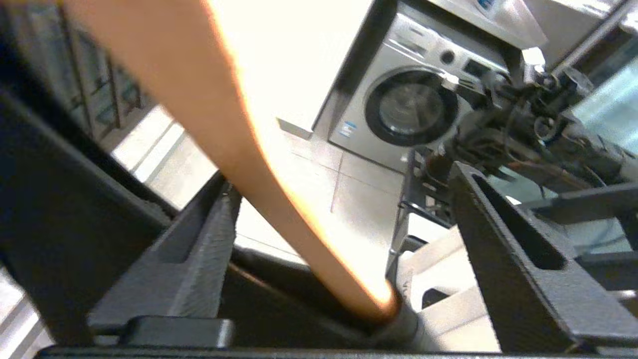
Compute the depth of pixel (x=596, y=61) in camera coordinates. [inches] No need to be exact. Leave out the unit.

41

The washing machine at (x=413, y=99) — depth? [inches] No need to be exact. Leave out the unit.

58

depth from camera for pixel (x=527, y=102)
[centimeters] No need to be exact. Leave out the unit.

51

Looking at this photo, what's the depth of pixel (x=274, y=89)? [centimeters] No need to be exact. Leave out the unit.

162

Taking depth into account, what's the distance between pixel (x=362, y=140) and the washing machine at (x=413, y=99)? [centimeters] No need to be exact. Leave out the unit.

35

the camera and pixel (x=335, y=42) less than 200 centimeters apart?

yes

